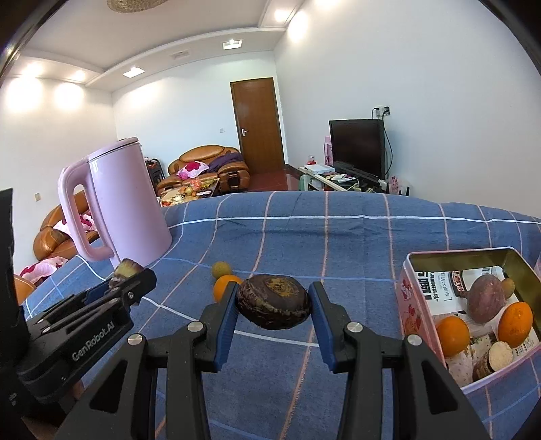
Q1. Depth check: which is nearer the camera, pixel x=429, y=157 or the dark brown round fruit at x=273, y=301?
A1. dark brown round fruit at x=273, y=301

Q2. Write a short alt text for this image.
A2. A black gripper holds a dark brown round object above a striped blue tablecloth in a living space.

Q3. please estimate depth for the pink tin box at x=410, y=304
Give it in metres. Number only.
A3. 0.15

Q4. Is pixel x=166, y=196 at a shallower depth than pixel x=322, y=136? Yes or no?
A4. Yes

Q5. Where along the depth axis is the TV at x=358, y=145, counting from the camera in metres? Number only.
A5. 1.47

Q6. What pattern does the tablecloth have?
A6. Thin light stripes on blue

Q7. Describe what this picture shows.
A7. Black gripper jaws hold a dark brown round item over a blue-covered table with a lilac jug on the left and an open box of fruit-like items on the right, while brown sofas, a door and a TV are visible in the room behind.

